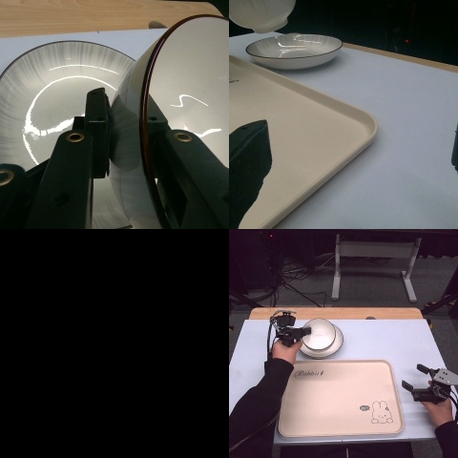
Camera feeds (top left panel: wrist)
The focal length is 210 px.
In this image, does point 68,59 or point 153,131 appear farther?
point 68,59

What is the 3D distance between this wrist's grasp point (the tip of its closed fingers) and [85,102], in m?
0.115

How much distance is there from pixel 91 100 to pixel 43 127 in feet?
0.358

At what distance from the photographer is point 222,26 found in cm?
9.7

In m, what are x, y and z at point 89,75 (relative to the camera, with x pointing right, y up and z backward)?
(-0.028, 0.043, -0.228)

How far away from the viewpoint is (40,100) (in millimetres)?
198

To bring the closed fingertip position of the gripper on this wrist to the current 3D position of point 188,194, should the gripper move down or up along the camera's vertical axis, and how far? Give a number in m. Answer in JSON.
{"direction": "down", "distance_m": 0.025}

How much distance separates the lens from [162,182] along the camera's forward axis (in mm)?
68

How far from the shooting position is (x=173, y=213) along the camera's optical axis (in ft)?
0.201

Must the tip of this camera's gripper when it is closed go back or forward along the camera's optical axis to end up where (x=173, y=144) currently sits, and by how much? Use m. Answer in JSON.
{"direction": "back", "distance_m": 0.040}

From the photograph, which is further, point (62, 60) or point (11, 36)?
point (11, 36)

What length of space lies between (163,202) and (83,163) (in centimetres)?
2.9

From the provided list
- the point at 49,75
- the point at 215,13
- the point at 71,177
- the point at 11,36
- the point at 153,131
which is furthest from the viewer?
the point at 215,13

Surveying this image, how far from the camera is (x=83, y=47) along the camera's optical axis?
0.221m

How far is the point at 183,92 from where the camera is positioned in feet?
0.425

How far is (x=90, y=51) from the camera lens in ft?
0.737

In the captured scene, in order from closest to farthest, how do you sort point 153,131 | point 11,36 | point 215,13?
point 153,131 → point 11,36 → point 215,13

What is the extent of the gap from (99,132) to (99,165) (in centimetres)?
1.3

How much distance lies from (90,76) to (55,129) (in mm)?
72

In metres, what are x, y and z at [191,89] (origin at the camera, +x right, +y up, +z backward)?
(0.046, 0.015, -0.126)

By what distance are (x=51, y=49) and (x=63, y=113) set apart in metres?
0.067

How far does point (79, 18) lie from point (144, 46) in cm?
10.9

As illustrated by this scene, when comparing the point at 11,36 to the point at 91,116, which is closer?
the point at 91,116

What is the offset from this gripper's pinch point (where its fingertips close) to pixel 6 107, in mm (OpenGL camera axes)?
(-89, 1, -61)

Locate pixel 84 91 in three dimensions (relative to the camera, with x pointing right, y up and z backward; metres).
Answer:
(-0.033, 0.024, -0.223)

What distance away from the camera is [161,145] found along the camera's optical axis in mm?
72

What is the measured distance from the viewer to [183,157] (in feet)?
0.203
